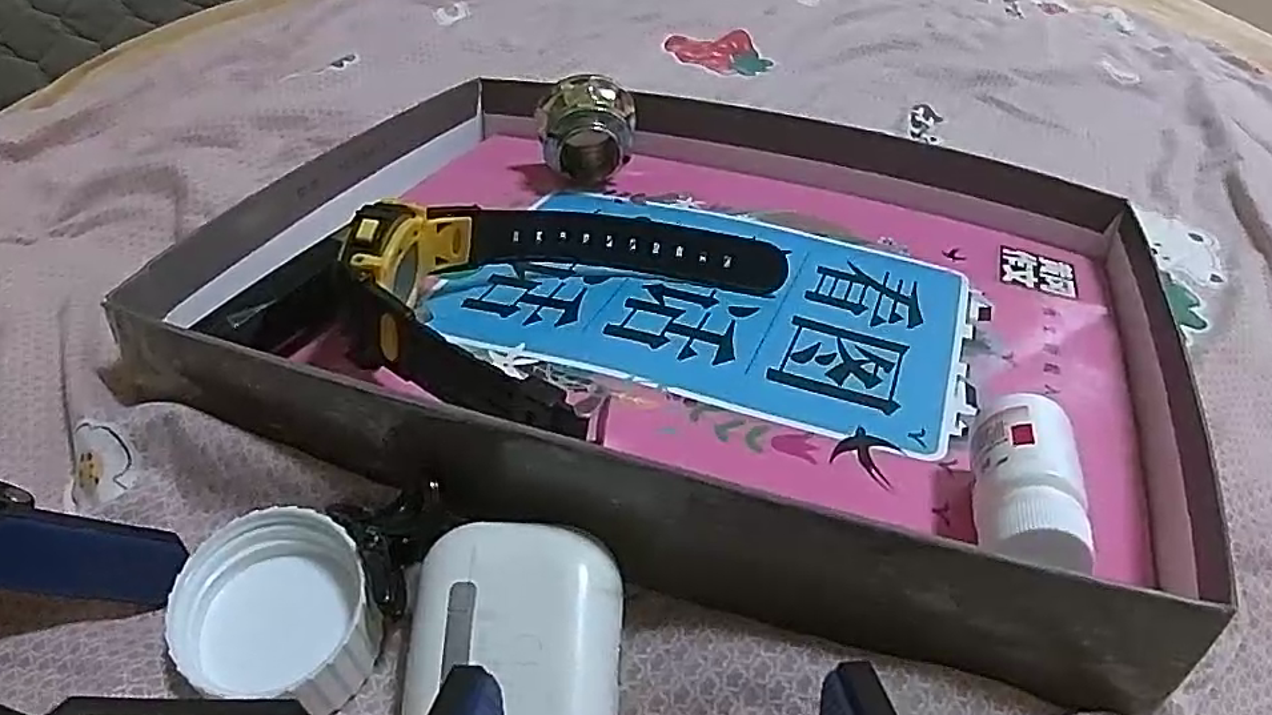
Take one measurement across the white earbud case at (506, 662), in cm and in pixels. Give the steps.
Physical size ≈ 4.4 cm
Opposite edges: (405, 656), (619, 670)
Size in the image = √((619 - 405)² + (670 - 656)²) = 214 px
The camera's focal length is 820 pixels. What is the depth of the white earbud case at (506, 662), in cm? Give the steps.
Depth = focal length × physical size / size in the image = 820 × 4.4 / 214 = 16.9 cm
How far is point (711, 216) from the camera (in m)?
0.305
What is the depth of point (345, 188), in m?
0.297
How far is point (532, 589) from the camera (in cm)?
16.1
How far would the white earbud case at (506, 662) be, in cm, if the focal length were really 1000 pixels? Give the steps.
Depth = focal length × physical size / size in the image = 1000 × 4.4 / 214 = 20.6 cm
